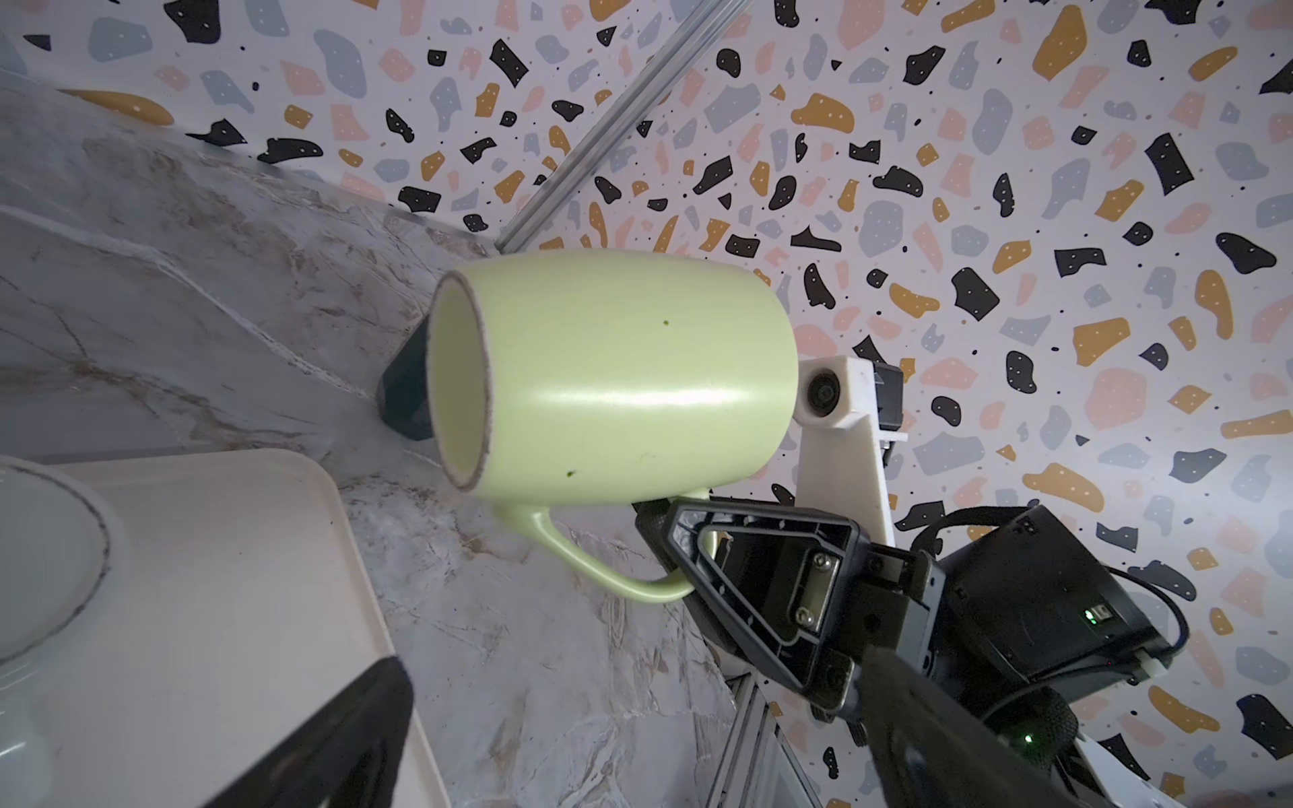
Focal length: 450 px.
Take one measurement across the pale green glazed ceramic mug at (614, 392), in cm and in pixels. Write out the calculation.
Real size ≈ 11.0 cm
Edge pixels: (438, 286), (750, 474)
Size in pixels = √((750 - 438)² + (474 - 286)²) = 364 px
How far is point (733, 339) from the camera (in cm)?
13.7
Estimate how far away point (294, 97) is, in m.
0.42
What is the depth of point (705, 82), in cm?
60.7
